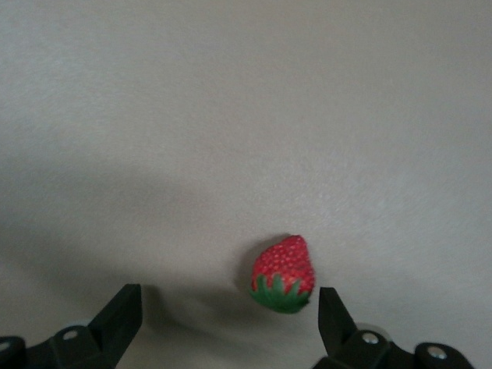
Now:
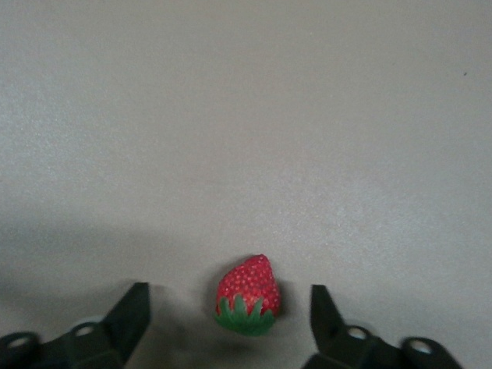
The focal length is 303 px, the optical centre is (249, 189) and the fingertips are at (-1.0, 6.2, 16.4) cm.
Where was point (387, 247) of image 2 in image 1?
[421, 244]
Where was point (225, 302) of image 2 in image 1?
[263, 279]
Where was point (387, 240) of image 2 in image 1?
[423, 237]
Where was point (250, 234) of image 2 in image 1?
[289, 213]
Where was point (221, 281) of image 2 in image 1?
[258, 257]
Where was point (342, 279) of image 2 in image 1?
[372, 270]
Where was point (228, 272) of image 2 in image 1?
[265, 250]
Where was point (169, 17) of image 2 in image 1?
out of view
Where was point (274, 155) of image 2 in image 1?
[324, 137]
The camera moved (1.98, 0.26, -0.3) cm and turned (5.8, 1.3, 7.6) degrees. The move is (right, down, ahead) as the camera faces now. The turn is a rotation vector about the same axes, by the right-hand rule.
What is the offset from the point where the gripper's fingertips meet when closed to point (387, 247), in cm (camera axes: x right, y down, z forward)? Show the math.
In image 1: (421, 244)
Lens distortion: small
Corrected for the turn = (421, 244) rotated by (-5.8, -1.3, -7.6) degrees = (423, 252)
Disparity in x = 423 - 387 = 36 px
Pixels from centre = 423 - 249 = 174 px
Depth = (focal length × move right - pixels from centre × move ahead) / disparity = (303 × 1.98 - 174 × (-0.3)) / 36 = (599.94 - (-52.2)) / 36 = 652.14 / 36 = 18.1 cm
Right of the camera = (x - centre x) × depth / focal length = (387 - 249) × 18.1 / 303 = 8.2 cm
Down from the camera = (y - centre y) × depth / focal length = (247 - 189) × 18.1 / 303 = 3.5 cm
From the fingertips = (right, down, depth) - fingertips = (8.2, 3.5, 18.1) - (-1.0, 6.2, 16.4) = (9.2, -2.7, 1.7) cm
Between the fingers? no
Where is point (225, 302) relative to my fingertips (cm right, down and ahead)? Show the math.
In image 1: (263, 279)
Lens distortion: small
Corrected for the turn = (263, 279) rotated by (-5.8, -1.3, -7.6) degrees = (271, 311)
Disparity in x = 271 - 225 = 46 px
Pixels from centre = 271 - 249 = 22 px
Depth = (focal length × move right - pixels from centre × move ahead) / disparity = (303 × 1.98 - 22 × (-0.3)) / 46 = (599.94 - (-6.6)) / 46 = 606.54 / 46 = 13.2 cm
Right of the camera = (x - centre x) × depth / focal length = (225 - 249) × 13.2 / 303 = -1.0 cm
Down from the camera = (y - centre y) × depth / focal length = (302 - 189) × 13.2 / 303 = 4.9 cm
From the fingertips = (right, down, depth) - fingertips = (-1.0, 4.9, 13.2) - (-1.0, 6.2, 16.4) = (0.0, -1.3, -3.2) cm
Between the fingers? maybe
